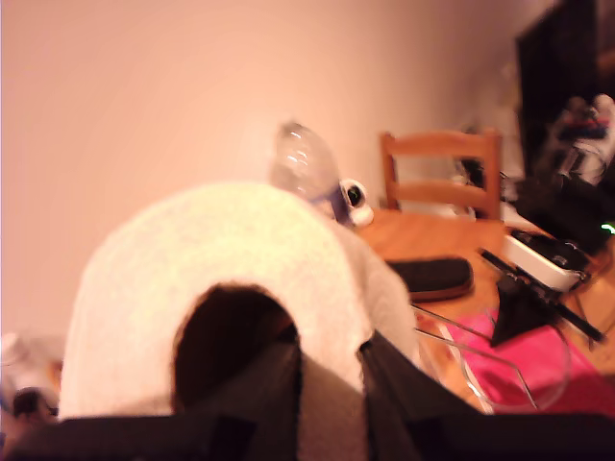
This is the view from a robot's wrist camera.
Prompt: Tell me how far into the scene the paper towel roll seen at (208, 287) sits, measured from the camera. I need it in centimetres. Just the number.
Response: 10.6

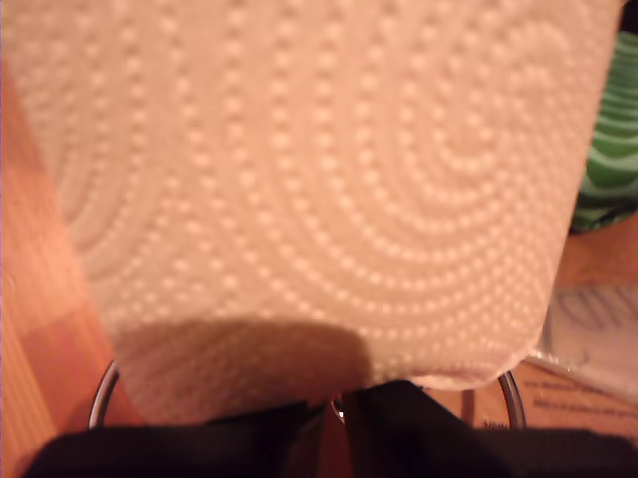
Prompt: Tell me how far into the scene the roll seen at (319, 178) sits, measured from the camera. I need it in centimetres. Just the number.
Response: 5.9

